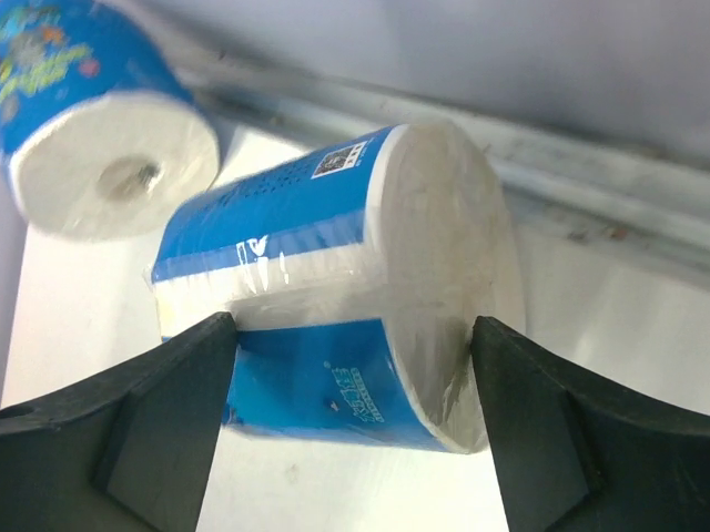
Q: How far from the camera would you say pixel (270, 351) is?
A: 139 millimeters
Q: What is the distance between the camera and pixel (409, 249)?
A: 126 millimeters
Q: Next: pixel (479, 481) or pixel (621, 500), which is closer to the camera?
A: pixel (621, 500)
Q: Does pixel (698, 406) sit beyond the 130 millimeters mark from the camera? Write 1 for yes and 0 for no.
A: 1
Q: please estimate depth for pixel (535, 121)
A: 235 millimeters
